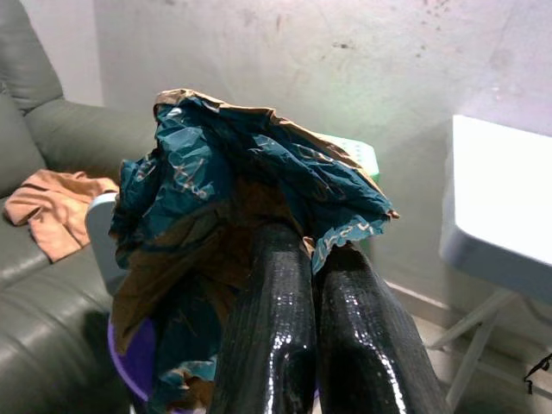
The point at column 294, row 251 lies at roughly 0.077 m from the camera.
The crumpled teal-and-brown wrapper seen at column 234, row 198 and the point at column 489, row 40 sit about 1.035 m from each other.
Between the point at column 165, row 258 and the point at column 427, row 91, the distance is 1.025 m.
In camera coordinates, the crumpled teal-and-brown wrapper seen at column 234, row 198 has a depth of 0.119 m.
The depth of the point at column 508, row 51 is 0.876 m.
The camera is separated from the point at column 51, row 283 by 0.625 m.
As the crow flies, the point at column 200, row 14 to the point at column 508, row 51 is 0.930 m.
